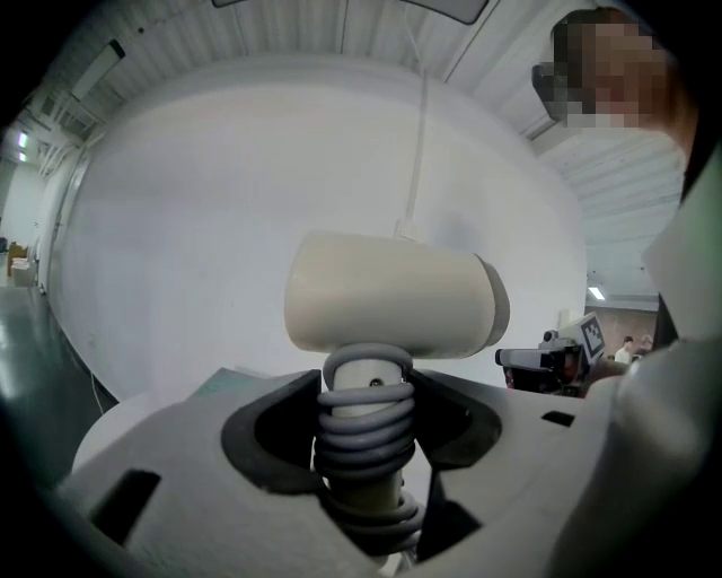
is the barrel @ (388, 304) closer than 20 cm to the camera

yep

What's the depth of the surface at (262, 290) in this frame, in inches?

20.4 in

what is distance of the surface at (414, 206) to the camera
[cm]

59.2 cm

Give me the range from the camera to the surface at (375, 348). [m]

0.088 m

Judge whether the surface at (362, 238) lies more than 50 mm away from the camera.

yep

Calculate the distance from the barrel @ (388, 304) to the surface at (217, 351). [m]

0.712 m

